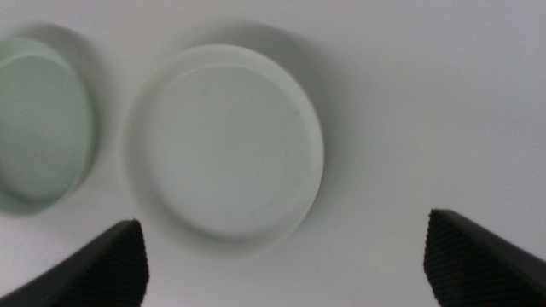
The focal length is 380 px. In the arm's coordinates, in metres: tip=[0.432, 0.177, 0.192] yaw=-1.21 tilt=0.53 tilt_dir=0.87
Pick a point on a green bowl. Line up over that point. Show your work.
Green bowl: at (38, 119)
Going straight down, the gripper lands at: (349, 220)
Gap right in the picture ≈ -0.315 m
Gap up in the picture ≈ 0.099 m
Picture right, in the arm's axes = (cos(yaw), sin(yaw)) = (cos(-1.21), sin(-1.21)) = (0.353, -0.936)
Picture up, in the arm's axes = (-sin(yaw), cos(yaw)) = (0.936, 0.353)
Move = gap right × picture right + gap up × picture up = -0.315 × (0.353, -0.936) + 0.099 × (0.936, 0.353) = (-0.019, 0.330) m
Goal = tip + move = (0.432, 0.177) + (-0.019, 0.330) = (0.413, 0.507) m
Distance to move = √((-0.019)² + 0.330²) = 0.331 m
Lined up before the move (within 0.02 m)? 0.331 ≥ 0.02, so no
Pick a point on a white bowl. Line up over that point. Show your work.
White bowl: at (227, 146)
Going straight down, the gripper lands at: (349, 220)
Gap right in the picture ≈ -0.103 m
Gap up in the picture ≈ 0.064 m
Picture right, in the arm's axes = (cos(yaw), sin(yaw)) = (cos(-1.21), sin(-1.21)) = (0.353, -0.936)
Picture up, in the arm's axes = (-sin(yaw), cos(yaw)) = (0.936, 0.353)
Move = gap right × picture right + gap up × picture up = -0.103 × (0.353, -0.936) + 0.064 × (0.936, 0.353) = (0.024, 0.119) m
Goal = tip + move = (0.432, 0.177) + (0.024, 0.119) = (0.456, 0.296) m
Distance to move = √(0.024² + 0.119²) = 0.121 m
Lined up before the move (within 0.02 m)? 0.121 ≥ 0.02, so no
